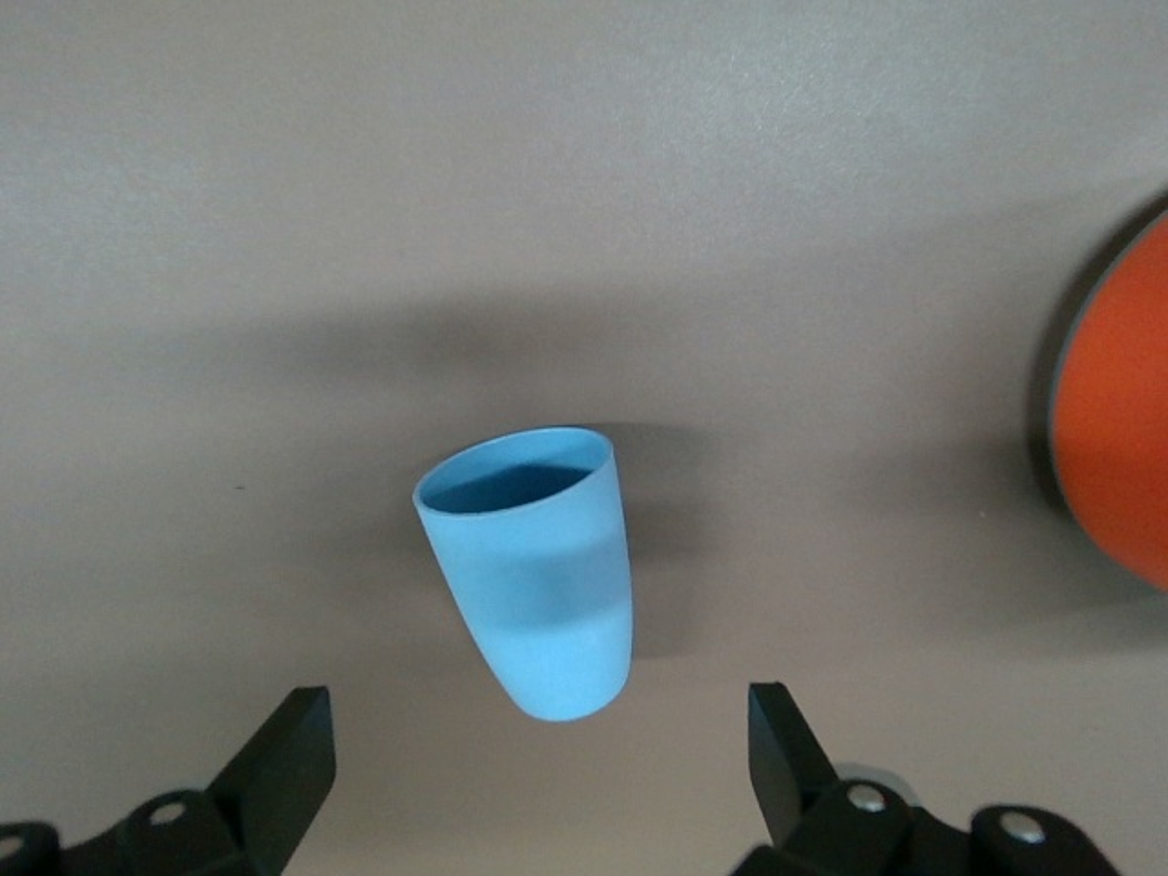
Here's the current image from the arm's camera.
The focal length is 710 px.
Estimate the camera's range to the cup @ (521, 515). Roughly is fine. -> 25 centimetres.
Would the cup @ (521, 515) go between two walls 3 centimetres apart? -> No.
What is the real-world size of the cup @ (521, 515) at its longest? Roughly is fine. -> 12 centimetres.
